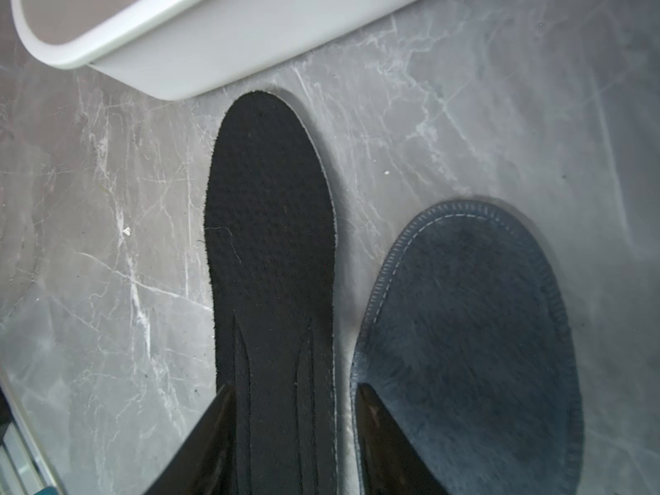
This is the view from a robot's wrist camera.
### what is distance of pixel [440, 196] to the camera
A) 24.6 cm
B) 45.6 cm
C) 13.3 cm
C

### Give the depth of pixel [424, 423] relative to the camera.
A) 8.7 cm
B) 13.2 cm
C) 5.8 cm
B

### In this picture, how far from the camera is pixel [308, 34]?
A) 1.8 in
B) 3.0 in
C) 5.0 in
C

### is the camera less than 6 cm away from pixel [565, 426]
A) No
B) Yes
A

